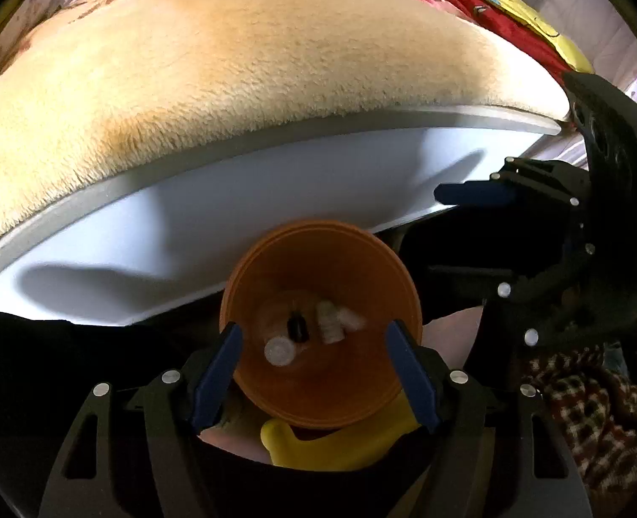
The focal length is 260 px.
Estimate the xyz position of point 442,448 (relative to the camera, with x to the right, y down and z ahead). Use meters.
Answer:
(0.031, 0.046, 0.046)

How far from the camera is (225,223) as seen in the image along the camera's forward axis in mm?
238

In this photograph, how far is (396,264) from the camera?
0.308m

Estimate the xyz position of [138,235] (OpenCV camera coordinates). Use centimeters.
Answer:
(-15.1, -2.0, 17.9)

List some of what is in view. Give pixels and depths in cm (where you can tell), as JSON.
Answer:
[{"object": "red cloth", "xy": [496, 24]}, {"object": "bin", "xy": [321, 325], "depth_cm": 48.3}, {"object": "round white bottle", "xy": [278, 351], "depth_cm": 44.6}, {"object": "yellow handle", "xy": [335, 445]}]

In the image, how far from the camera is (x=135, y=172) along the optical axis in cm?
9.1

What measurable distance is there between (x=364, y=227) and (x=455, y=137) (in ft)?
0.806

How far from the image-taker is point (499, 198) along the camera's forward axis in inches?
5.45

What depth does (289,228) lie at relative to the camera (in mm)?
296

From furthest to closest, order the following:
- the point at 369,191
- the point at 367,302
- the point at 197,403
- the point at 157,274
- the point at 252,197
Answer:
the point at 367,302 > the point at 369,191 > the point at 157,274 > the point at 252,197 > the point at 197,403

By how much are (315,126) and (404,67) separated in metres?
0.062

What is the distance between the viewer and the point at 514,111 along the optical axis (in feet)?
0.594

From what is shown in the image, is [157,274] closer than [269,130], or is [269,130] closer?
[269,130]

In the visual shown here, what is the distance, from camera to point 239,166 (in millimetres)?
170

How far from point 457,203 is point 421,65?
0.313ft

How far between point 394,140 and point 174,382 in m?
0.246

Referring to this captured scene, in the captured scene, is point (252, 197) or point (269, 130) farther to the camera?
point (252, 197)

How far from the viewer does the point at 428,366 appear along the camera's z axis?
8.1 cm
